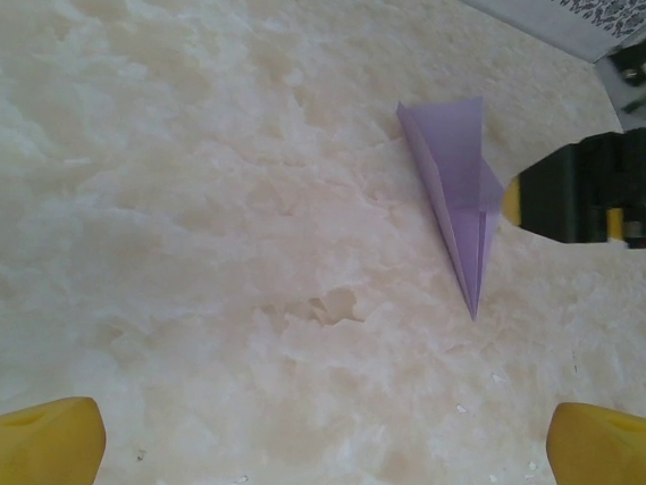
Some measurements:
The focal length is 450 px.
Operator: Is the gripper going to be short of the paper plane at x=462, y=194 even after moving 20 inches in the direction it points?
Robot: no
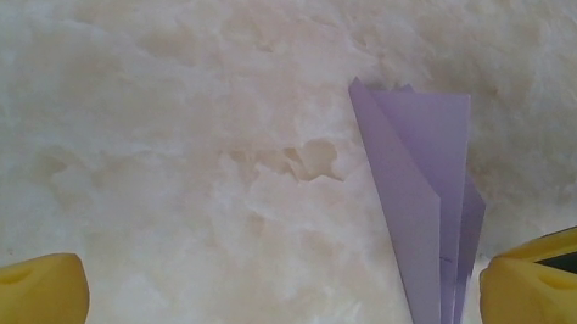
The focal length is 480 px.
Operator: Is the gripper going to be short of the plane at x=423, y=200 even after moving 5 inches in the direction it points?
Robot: yes
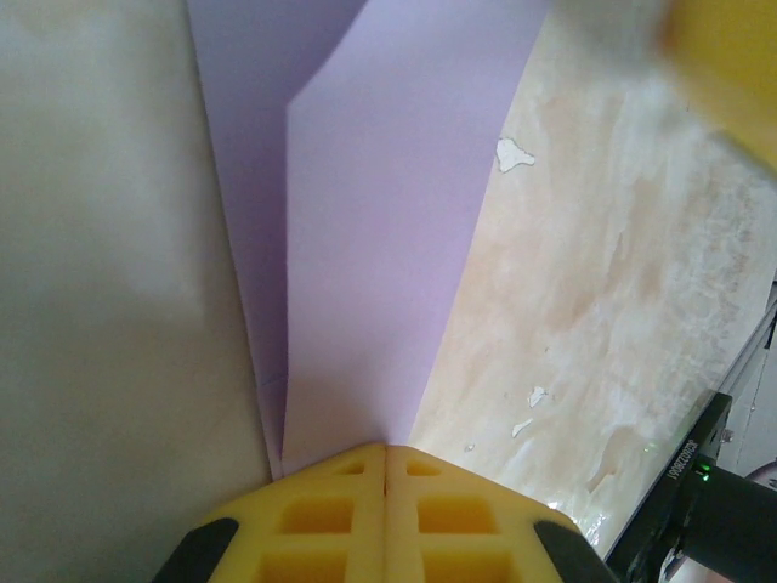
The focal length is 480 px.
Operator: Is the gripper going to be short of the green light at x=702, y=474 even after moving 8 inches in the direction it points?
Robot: no
